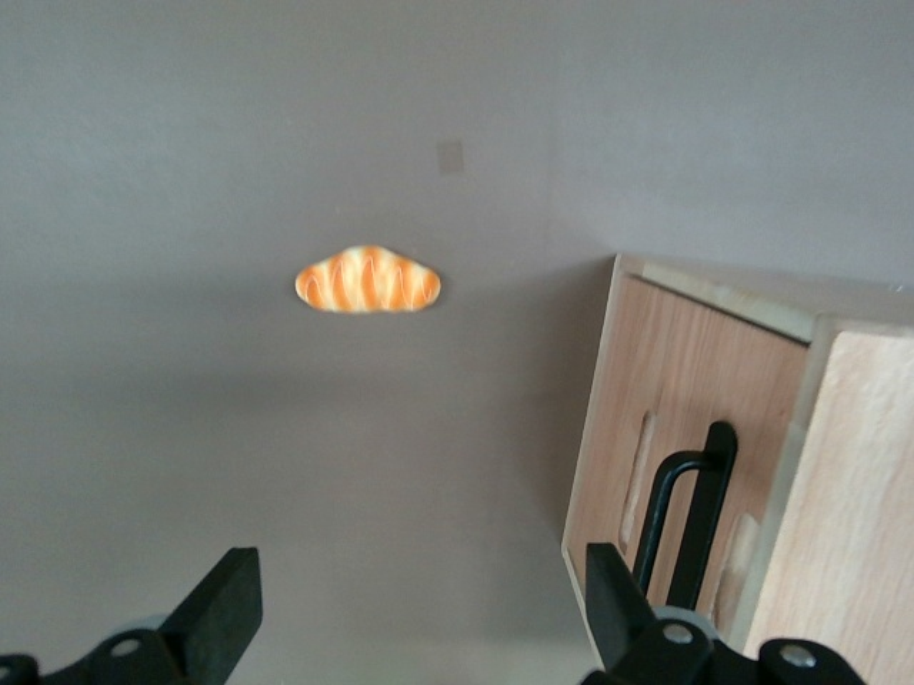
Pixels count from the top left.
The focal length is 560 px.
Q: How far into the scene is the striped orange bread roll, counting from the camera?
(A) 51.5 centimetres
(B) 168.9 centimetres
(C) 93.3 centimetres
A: A
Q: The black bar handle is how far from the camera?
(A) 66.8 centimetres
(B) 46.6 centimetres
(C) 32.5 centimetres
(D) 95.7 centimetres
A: C
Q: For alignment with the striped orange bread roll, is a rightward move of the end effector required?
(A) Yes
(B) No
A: B
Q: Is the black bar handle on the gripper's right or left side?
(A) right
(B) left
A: A
